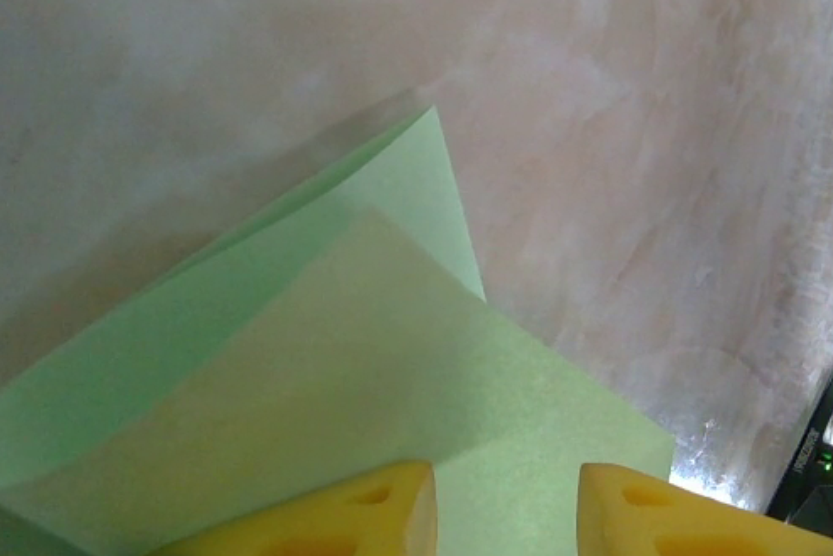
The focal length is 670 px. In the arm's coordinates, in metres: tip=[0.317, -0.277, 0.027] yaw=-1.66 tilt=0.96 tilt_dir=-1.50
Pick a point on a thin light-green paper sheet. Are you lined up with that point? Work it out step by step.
Thin light-green paper sheet: at (328, 347)
Going straight down, the gripper lands at: (447, 467)
Offset right in the picture ≈ -0.018 m
Offset up in the picture ≈ 0.026 m
Picture right, in the arm's axes = (cos(yaw), sin(yaw)) = (cos(-1.66), sin(-1.66)) = (-0.089, -0.996)
Picture up, in the arm's axes = (-sin(yaw), cos(yaw)) = (0.996, -0.089)
Move = offset right × picture right + offset up × picture up = -0.018 × (-0.089, -0.996) + 0.026 × (0.996, -0.089) = (0.027, 0.016) m
Goal = tip + move = (0.317, -0.277) + (0.027, 0.016) = (0.344, -0.261) m
Distance to move = √(0.027² + 0.016²) = 0.031 m
Lined up (within 0.02 m)? 0.031 ≥ 0.02, so no
